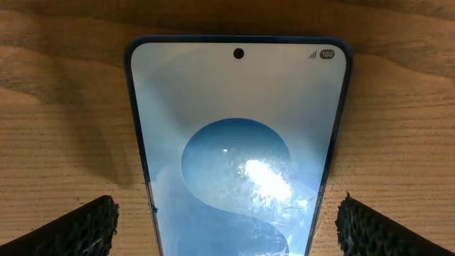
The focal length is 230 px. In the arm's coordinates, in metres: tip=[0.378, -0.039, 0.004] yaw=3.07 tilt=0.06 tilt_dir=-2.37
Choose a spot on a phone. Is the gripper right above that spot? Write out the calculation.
Phone: at (237, 97)
Spot straight below the gripper: (226, 199)
Error right in the image ≈ 0.004 m
Error up in the image ≈ 0.046 m
Image right, in the arm's axes = (cos(yaw), sin(yaw)) = (cos(3.07), sin(3.07)) = (-0.997, 0.072)
Image up, in the arm's axes = (-sin(yaw), cos(yaw)) = (-0.072, -0.997)
Move = error right × image right + error up × image up = 0.004 × (-0.997, 0.072) + 0.046 × (-0.072, -0.997) = (-0.007, -0.046) m
Goal = tip + move = (0.378, -0.039) + (-0.007, -0.046) = (0.371, -0.085) m
Distance to move = √((-0.007)² + (-0.046)²) = 0.047 m
Lined up (within 0.02 m)? 0.047 ≥ 0.02, so no
